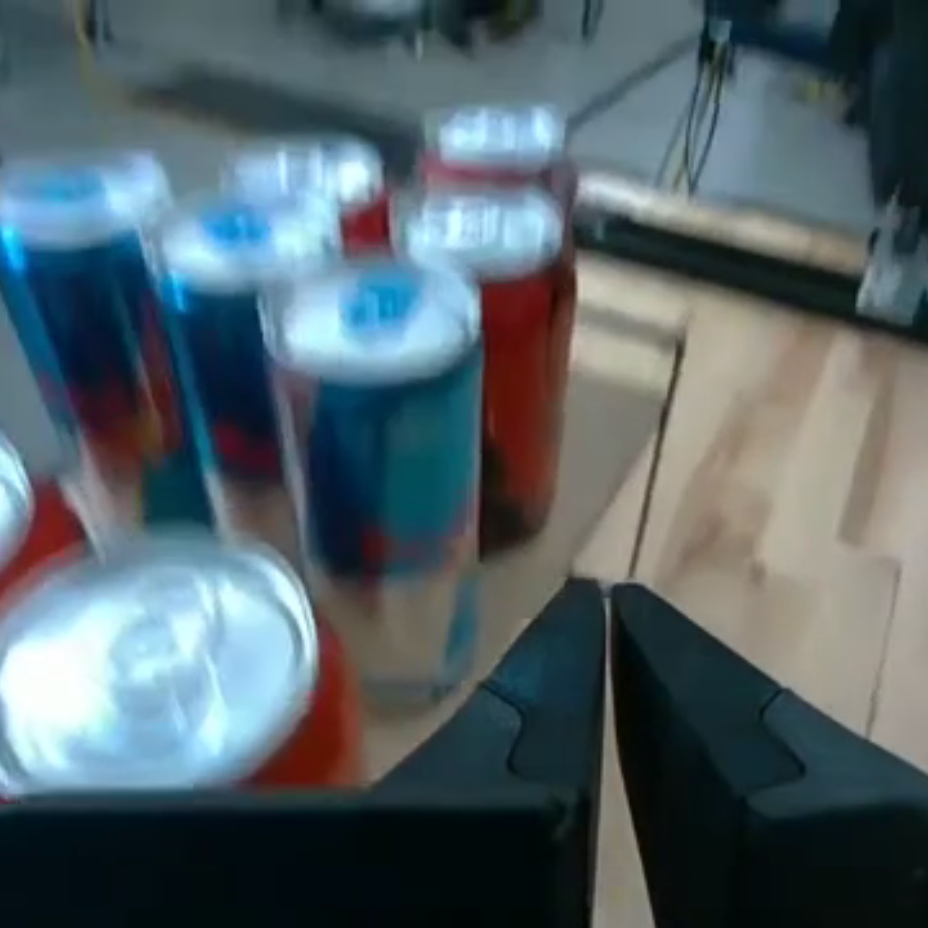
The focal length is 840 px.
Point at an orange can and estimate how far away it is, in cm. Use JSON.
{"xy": [153, 674], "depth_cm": 13.4}
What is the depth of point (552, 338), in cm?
26.3
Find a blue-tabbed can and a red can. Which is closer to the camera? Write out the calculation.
Blue-tabbed can: pixel (372, 326), depth ≈ 19.6 cm
Red can: pixel (480, 230), depth ≈ 26.0 cm
Compare the depths: 19.6 < 26.0
Answer: blue-tabbed can
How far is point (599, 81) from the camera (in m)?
3.795
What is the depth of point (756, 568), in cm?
52.4
